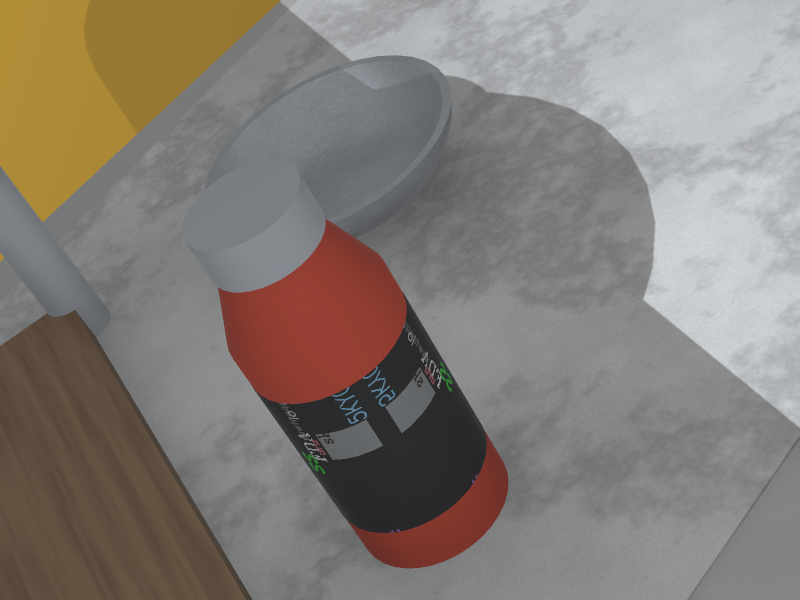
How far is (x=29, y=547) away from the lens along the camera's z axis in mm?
476

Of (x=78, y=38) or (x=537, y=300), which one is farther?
(x=78, y=38)

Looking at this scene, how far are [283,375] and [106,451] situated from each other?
0.130 meters

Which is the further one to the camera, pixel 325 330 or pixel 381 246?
pixel 381 246

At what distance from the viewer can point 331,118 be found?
0.579 m

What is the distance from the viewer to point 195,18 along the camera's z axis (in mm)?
1023

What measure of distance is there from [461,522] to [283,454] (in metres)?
0.079

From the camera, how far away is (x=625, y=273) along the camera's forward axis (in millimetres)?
471

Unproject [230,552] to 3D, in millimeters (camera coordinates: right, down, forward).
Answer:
(-47, 70, 459)

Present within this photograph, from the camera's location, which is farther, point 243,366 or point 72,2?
point 72,2

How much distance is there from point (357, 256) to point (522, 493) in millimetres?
85

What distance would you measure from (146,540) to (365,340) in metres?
0.113

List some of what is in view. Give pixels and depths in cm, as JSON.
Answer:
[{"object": "bottle", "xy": [346, 368], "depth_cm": 38.1}]

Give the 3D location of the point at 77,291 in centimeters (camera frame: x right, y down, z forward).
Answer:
(-10.7, -0.3, 55.5)

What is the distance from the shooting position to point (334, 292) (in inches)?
14.80

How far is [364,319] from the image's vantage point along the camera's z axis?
1.244ft

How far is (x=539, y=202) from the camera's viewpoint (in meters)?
0.512

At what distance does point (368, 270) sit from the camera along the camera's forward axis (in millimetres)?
384
